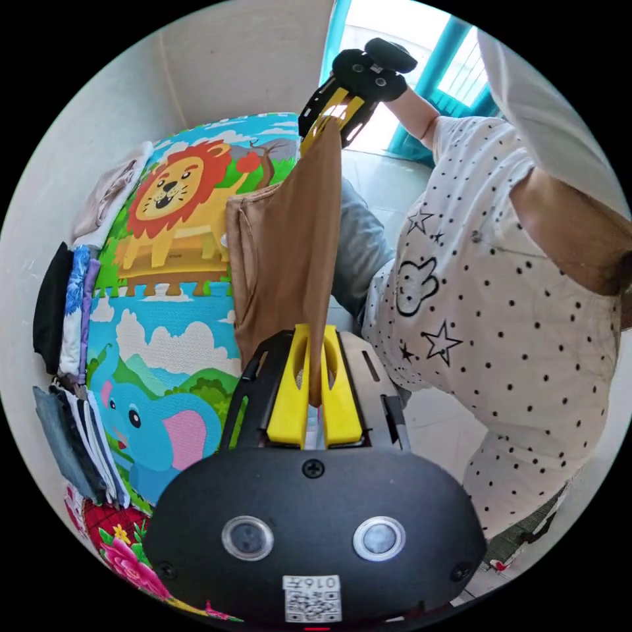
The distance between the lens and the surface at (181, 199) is 14.5 inches.
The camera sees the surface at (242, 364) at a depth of 13.2 inches.
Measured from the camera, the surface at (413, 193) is 51.0 inches away.
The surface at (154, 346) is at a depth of 12.8 inches.
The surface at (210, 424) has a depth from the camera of 12.5 inches.
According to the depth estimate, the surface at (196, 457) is 11.8 inches from the camera.
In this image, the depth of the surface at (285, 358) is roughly 3.6 inches.
